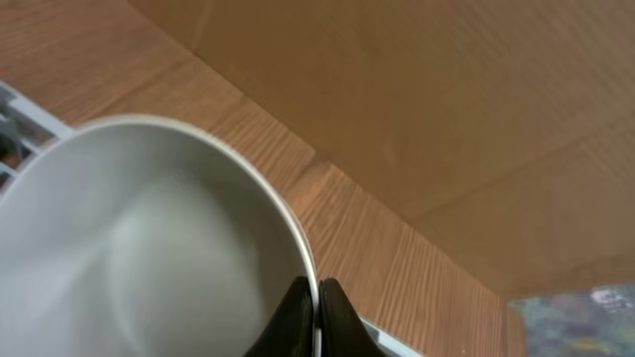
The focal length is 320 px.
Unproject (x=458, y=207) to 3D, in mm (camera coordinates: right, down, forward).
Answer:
(191, 41, 424)

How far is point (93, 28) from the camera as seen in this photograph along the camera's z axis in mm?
363

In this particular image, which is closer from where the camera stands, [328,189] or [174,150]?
[174,150]

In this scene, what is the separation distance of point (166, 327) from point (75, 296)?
0.034m

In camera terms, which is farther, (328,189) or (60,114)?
(328,189)

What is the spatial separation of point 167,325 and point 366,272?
0.301 meters

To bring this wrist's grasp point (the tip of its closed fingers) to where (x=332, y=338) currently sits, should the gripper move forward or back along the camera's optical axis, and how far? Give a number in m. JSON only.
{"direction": "back", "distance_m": 0.035}

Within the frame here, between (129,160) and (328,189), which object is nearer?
(129,160)

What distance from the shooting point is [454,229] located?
449mm

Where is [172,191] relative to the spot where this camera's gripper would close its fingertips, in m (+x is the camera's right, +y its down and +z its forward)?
(-0.053, -0.029, 0.026)

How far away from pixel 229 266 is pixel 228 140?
10.98 inches

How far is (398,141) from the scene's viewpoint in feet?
1.303

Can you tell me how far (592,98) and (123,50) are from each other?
0.493m

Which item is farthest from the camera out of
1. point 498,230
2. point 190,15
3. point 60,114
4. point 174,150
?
point 498,230

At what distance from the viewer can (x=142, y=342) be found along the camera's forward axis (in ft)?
0.395

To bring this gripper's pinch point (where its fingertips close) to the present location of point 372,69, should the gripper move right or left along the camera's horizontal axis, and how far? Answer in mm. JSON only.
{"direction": "right", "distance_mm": 64}

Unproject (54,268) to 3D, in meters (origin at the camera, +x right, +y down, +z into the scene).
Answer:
(-0.091, 0.032, 0.111)

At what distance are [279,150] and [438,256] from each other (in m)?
0.279

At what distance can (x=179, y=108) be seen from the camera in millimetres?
369

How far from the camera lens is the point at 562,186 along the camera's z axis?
0.358m

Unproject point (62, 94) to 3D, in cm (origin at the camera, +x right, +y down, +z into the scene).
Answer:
(-24.5, -8.0, 30.8)

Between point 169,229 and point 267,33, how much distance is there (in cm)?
30.9

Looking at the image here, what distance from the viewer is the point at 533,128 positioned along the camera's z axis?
13.08 inches

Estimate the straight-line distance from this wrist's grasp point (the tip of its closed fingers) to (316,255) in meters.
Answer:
0.277

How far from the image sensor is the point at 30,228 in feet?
0.340

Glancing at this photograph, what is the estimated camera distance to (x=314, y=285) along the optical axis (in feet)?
0.283

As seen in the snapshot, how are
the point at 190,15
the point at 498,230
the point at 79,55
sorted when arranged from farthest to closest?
the point at 498,230 → the point at 190,15 → the point at 79,55
